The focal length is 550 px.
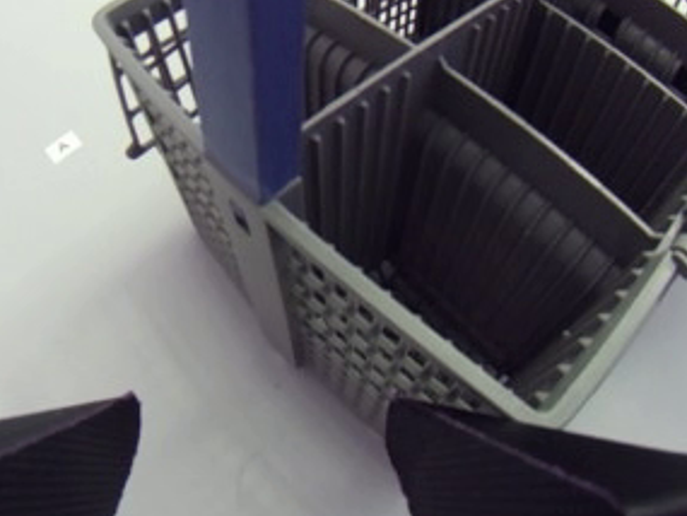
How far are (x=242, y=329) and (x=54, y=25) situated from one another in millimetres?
256

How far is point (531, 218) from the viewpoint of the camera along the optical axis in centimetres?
15.0

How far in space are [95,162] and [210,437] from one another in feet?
0.491

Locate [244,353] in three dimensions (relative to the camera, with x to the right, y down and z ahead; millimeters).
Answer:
(-38, 37, 209)

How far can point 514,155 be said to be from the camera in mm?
147

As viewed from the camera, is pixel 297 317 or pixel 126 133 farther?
pixel 126 133

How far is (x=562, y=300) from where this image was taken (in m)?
0.156

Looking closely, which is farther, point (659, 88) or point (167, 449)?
point (167, 449)

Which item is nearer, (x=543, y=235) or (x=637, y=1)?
(x=543, y=235)

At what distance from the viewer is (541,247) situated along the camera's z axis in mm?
152

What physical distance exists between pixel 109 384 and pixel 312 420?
82 millimetres

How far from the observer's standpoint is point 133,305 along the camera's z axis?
21.6cm

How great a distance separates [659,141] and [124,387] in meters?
0.218

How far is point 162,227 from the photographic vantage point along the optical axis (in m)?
0.234

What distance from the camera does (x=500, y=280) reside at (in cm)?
17.4

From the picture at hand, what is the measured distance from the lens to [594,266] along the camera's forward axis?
14.2 centimetres

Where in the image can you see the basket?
[456,143]

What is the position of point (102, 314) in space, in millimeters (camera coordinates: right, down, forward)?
(-101, 24, 214)
